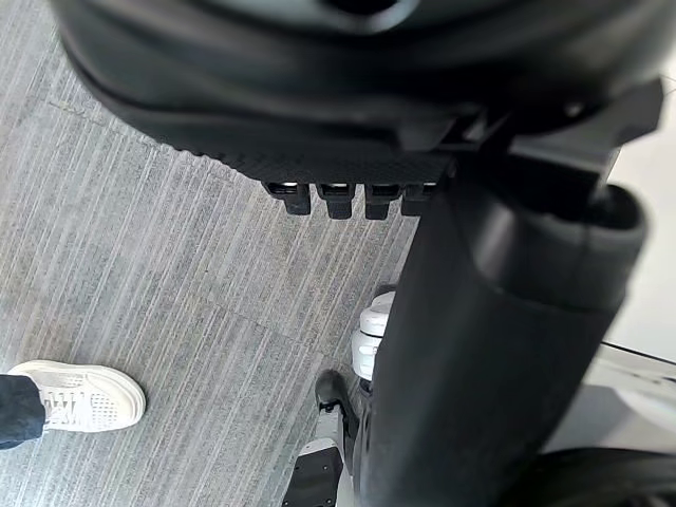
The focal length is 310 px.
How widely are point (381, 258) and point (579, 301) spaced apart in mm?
538

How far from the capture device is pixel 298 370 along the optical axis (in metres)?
0.592

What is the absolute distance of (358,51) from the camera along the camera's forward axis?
44 millimetres

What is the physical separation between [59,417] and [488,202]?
72.9 cm

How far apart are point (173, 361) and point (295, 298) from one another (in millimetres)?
260

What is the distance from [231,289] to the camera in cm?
59.0

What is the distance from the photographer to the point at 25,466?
62.2 cm

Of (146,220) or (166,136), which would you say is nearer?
(166,136)

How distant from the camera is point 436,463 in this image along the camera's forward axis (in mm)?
65

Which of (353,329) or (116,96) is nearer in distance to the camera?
(116,96)

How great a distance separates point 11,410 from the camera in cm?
46.0

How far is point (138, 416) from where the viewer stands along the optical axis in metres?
0.579

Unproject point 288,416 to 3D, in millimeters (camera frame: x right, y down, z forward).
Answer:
(-121, 275, 595)

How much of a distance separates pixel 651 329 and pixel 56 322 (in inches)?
36.73

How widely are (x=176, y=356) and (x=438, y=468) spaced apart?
25.44 inches

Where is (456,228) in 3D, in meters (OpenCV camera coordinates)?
(0.018, -0.007, 0.054)

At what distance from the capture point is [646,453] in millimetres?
55

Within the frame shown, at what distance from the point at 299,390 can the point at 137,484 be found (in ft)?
1.250

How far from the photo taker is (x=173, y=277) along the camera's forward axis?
0.589m

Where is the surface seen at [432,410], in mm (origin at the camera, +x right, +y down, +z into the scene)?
(15, 27, 61)
